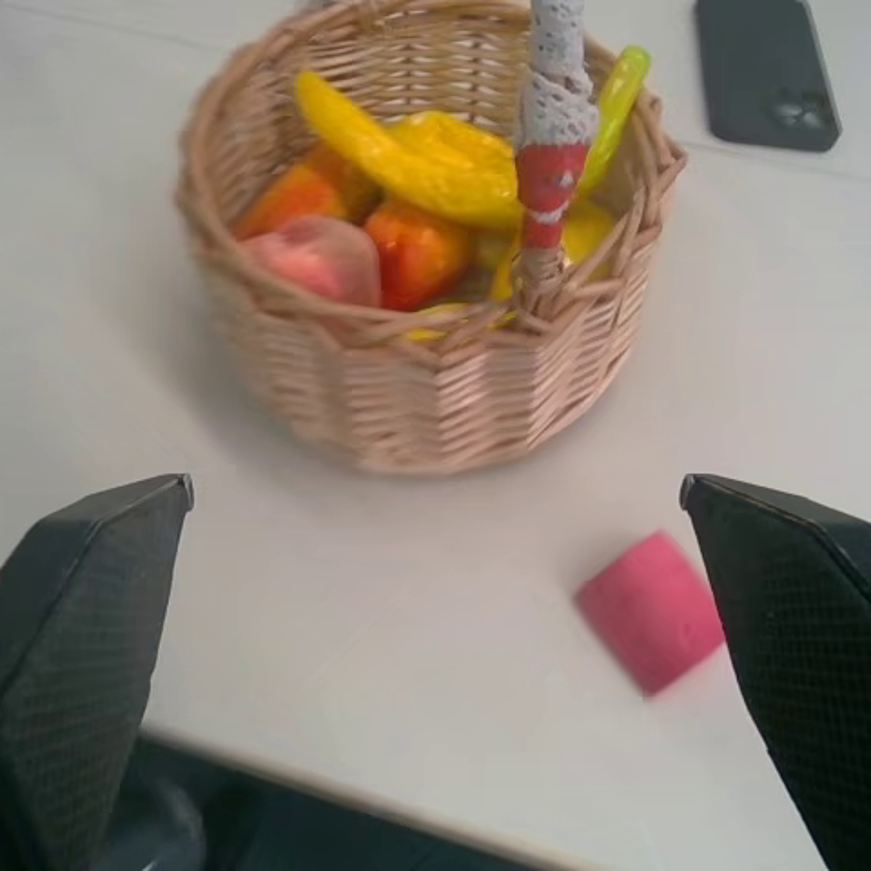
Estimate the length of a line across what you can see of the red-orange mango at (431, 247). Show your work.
Actual size ≈ 4.2 cm
Opposite edges: (380, 260), (470, 238)
Size in pixels = √((470 − 380)² + (260 − 238)²) = 93 px
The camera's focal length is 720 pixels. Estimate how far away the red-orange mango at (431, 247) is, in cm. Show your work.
Depth = focal length × actual size ÷ size in pixels = 720 × 4.2 ÷ 93 = 32.5 cm
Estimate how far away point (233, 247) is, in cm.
25.0
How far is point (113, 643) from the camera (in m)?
0.07
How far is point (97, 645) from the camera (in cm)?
7.1
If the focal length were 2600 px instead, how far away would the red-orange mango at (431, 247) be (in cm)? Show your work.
Depth = focal length × actual size ÷ size in pixels = 2600 × 4.2 ÷ 93 = 117.4 cm
